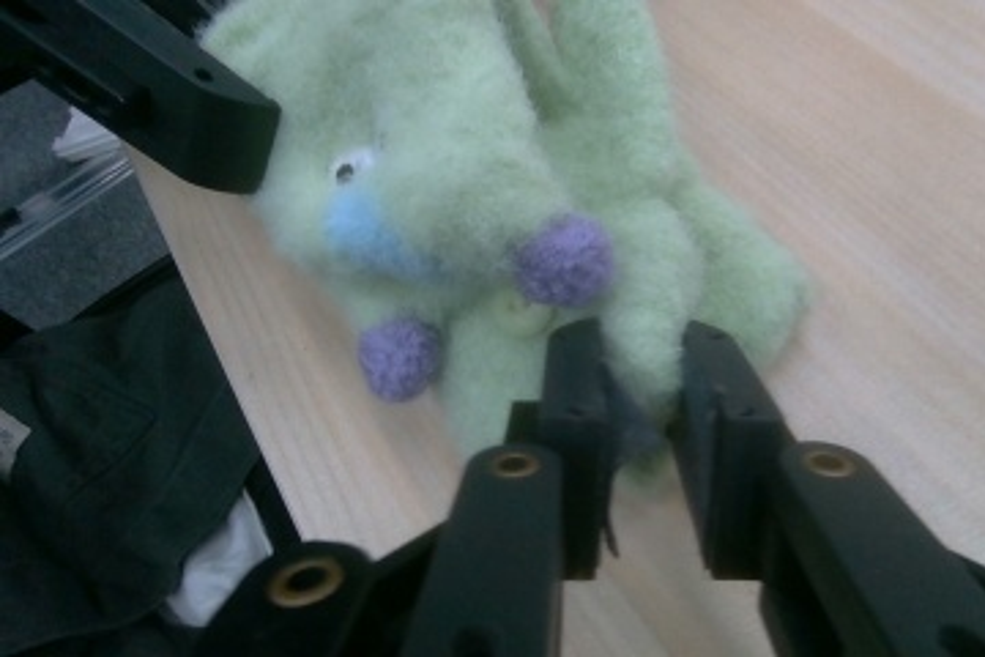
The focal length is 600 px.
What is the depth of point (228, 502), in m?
0.243
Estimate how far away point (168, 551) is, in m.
0.233
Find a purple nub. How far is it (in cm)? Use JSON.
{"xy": [565, 255], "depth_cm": 8.5}
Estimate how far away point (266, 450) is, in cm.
14.2
